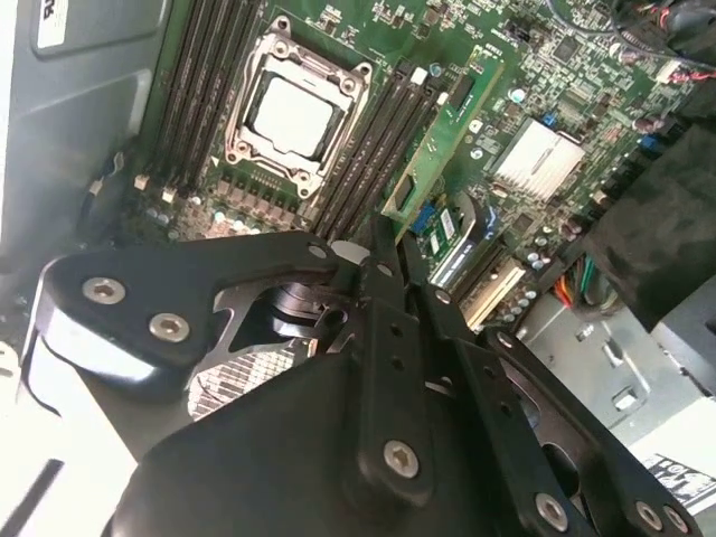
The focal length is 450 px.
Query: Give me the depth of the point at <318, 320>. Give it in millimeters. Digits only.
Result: 117
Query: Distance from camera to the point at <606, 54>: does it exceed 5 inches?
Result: Yes
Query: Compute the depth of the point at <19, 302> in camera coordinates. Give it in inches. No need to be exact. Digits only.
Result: 10
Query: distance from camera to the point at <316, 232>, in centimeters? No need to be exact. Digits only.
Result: 34
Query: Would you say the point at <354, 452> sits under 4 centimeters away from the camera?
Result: No
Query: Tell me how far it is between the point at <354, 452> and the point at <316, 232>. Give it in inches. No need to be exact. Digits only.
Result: 11
